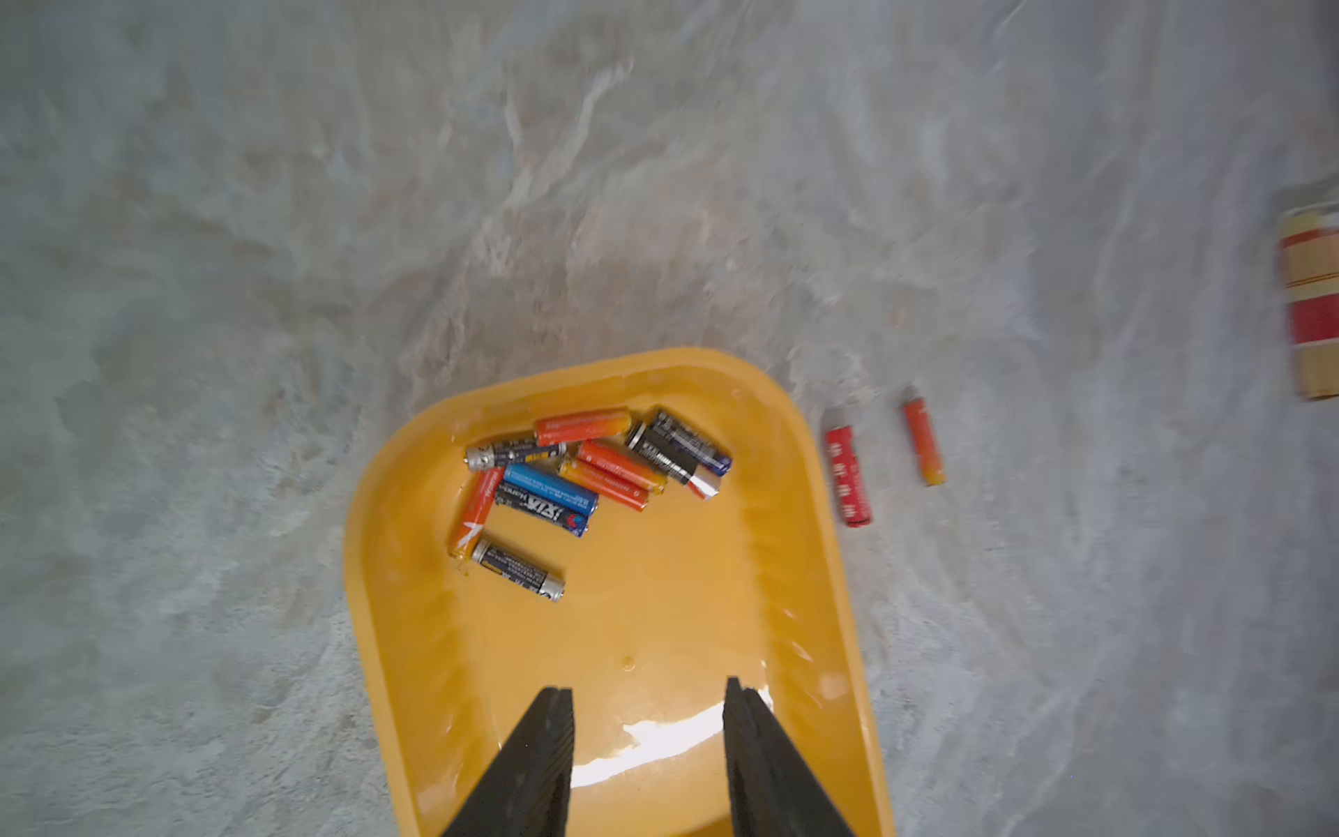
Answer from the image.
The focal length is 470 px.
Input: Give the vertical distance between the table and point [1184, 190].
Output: It's 0.0 cm up.
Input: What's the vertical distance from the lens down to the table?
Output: It's 22.1 cm up.
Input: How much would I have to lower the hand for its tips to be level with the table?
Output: I'd estimate 12.7 cm.
